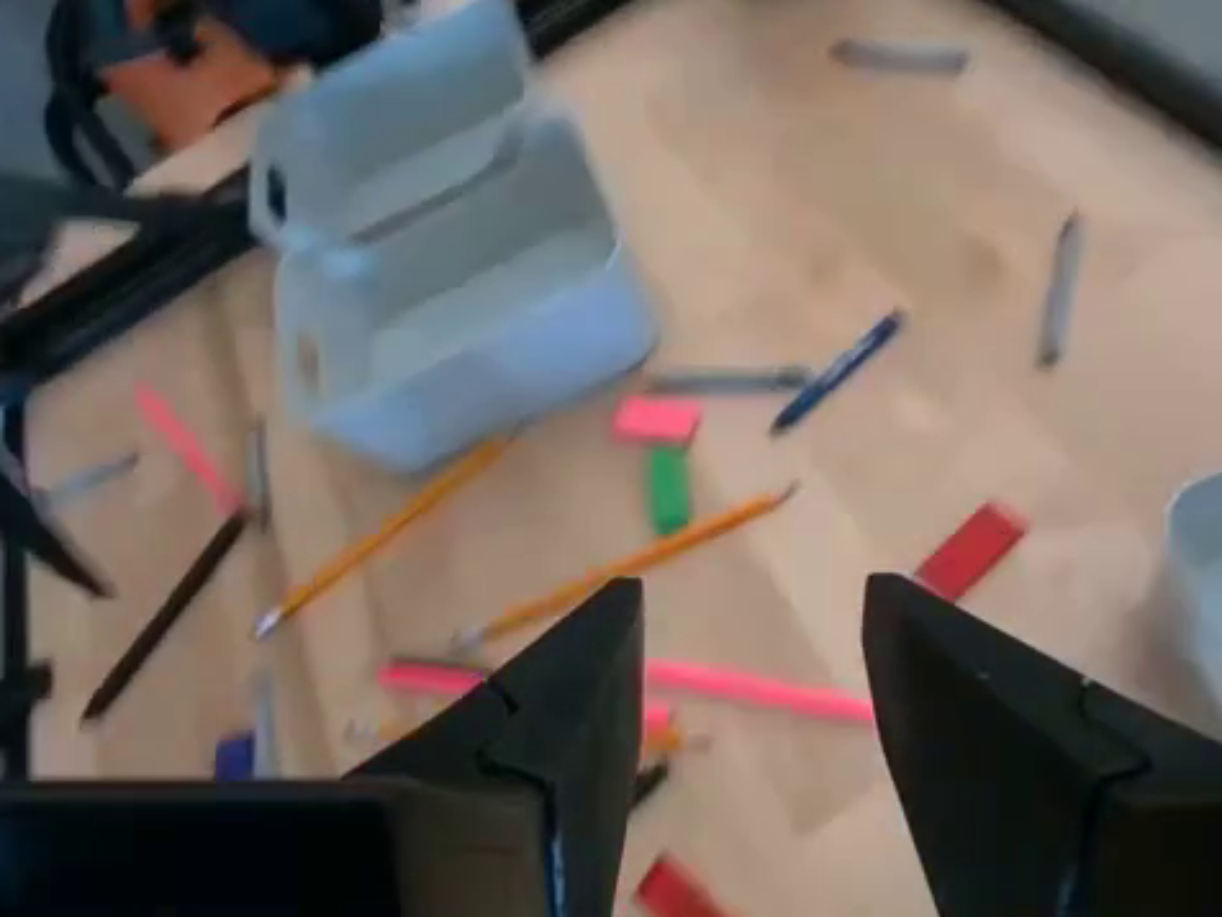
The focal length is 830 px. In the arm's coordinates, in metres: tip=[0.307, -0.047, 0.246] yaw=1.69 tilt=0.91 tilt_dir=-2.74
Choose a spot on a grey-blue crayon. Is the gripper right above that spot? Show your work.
Grey-blue crayon: pixel (1069, 242)
Going straight down, the gripper lands at: (919, 818)
Gap right in the picture ≈ 0.109 m
Gap up in the picture ≈ 0.263 m
Picture right, in the arm's axes = (cos(yaw), sin(yaw)) = (cos(1.69), sin(1.69)) = (-0.119, 0.993)
Picture up, in the arm's axes = (-sin(yaw), cos(yaw)) = (-0.993, -0.119)
Move = gap right × picture right + gap up × picture up = 0.109 × (-0.119, 0.993) + 0.263 × (-0.993, -0.119) = (-0.274, 0.077) m
Target = tip + move = (0.307, -0.047) + (-0.274, 0.077) = (0.033, 0.030) m
Distance to move = √((-0.274)² + 0.077²) = 0.285 m
Lined up (within 0.02 m)? 0.285 ≥ 0.02, so no
